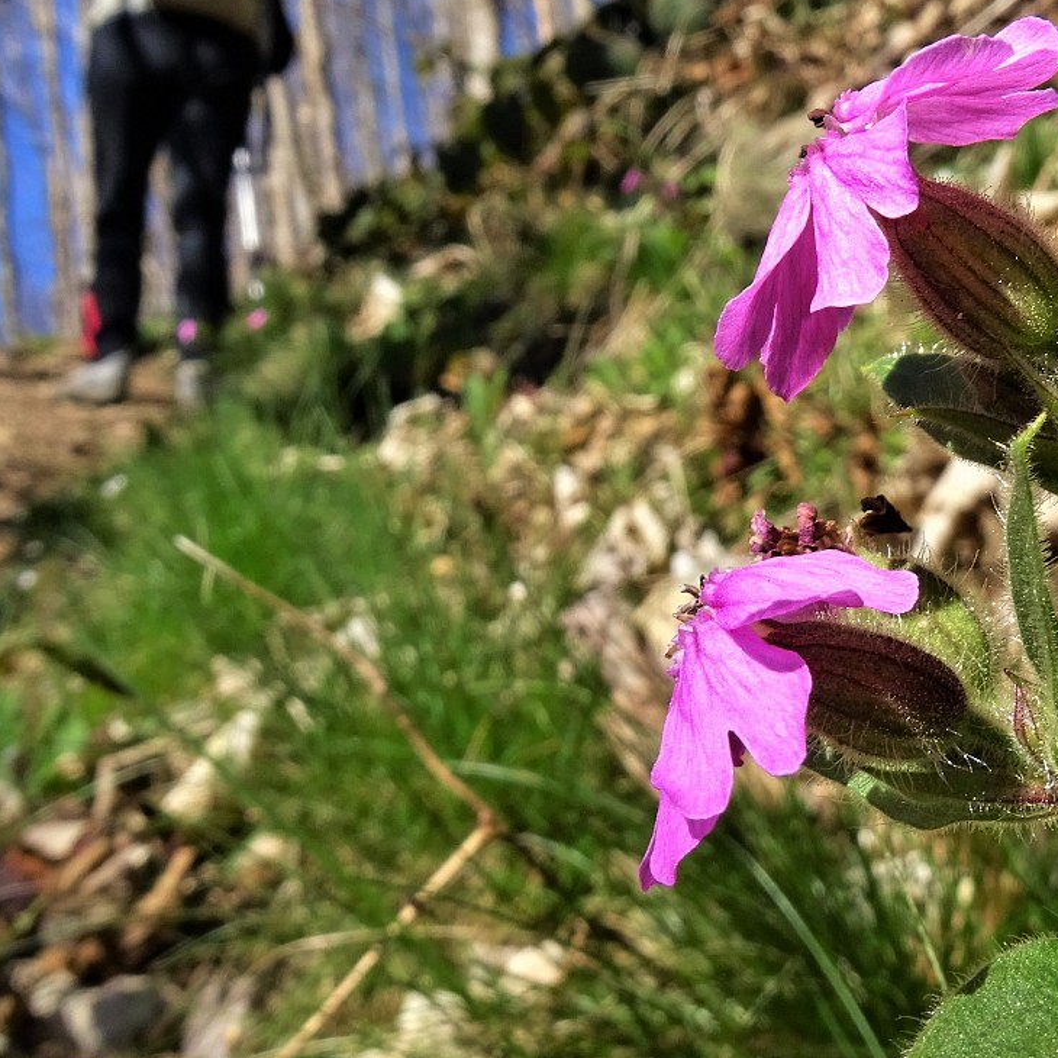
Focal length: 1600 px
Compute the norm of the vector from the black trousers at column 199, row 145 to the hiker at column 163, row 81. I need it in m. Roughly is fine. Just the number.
0.20
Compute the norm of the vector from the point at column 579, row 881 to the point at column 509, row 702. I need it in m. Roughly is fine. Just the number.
0.25
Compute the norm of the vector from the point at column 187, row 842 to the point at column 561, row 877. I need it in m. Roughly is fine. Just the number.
0.67
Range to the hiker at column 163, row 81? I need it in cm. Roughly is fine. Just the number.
455
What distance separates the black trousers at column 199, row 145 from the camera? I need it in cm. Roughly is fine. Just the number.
458
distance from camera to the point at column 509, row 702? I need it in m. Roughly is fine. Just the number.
1.89
